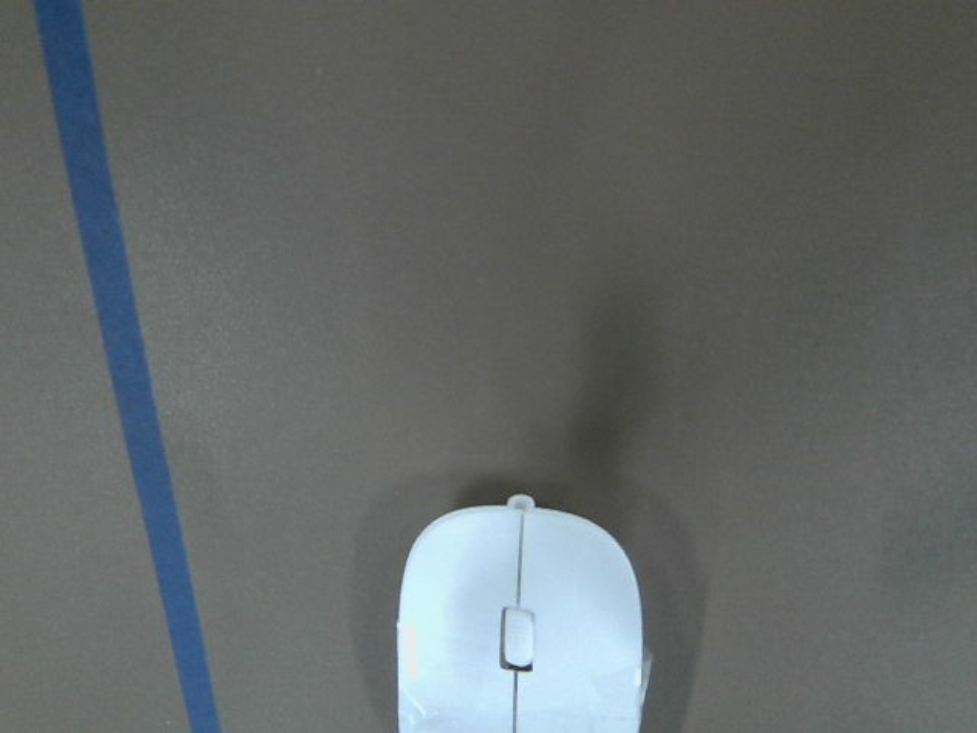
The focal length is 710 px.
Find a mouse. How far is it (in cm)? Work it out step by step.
Pixel: (521, 637)
Edge pixels: (399, 613), (640, 613)
Size in the image = 640 - 399 = 241 px
Actual size ≈ 5.6 cm
Distance = focal length * actual size / size in the image = 710 * 5.6 / 241 = 16.5 cm
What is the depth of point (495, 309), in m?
0.154
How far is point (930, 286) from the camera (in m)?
0.141
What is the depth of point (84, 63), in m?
0.143
